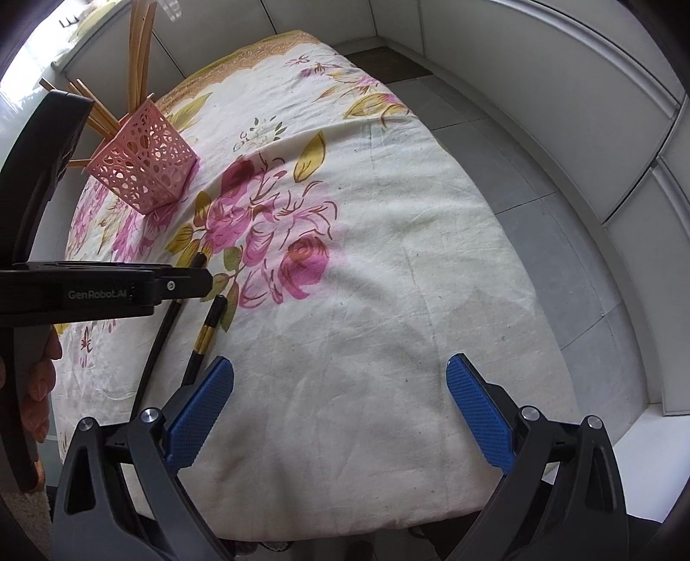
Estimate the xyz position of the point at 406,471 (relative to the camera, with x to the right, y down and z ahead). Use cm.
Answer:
(3.2, 9.0, 10.3)

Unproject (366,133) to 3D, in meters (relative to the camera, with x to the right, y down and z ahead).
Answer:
(0.021, -0.120, 0.185)

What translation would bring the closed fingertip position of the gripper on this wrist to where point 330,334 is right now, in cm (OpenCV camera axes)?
(-0.6, -1.1, 1.0)

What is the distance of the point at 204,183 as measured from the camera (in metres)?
0.223

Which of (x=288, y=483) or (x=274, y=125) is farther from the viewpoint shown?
(x=274, y=125)

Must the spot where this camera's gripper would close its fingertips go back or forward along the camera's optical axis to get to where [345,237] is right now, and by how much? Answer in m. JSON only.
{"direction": "forward", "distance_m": 0.028}

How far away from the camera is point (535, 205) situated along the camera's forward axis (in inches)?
17.77

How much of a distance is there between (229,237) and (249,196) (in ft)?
0.126

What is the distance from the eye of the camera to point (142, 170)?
7.01 inches

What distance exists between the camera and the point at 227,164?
22.4cm

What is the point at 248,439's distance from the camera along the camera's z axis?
12.8 cm

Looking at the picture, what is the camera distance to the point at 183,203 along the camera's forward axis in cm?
22.2

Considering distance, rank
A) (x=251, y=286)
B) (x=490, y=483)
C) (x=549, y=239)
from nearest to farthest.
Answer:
(x=490, y=483) < (x=251, y=286) < (x=549, y=239)

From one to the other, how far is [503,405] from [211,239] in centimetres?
21.2

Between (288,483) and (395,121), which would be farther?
(395,121)

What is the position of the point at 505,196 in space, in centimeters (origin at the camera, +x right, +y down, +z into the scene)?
(36.0, -19.3, 47.7)

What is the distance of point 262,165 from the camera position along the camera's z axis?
203 millimetres

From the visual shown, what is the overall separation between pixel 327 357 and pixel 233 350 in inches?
2.38

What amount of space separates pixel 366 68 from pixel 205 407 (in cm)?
113.6

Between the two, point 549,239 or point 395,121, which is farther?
point 549,239

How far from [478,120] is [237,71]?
2.055 ft

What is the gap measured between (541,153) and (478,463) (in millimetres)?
646

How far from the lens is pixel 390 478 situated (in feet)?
0.338

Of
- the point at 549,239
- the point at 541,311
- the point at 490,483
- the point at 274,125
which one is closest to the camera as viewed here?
the point at 490,483

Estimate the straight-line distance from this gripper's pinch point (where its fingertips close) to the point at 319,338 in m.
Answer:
0.018

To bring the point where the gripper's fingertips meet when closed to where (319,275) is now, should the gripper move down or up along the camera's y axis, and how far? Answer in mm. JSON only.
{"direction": "up", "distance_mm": 42}

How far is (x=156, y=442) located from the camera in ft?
0.180
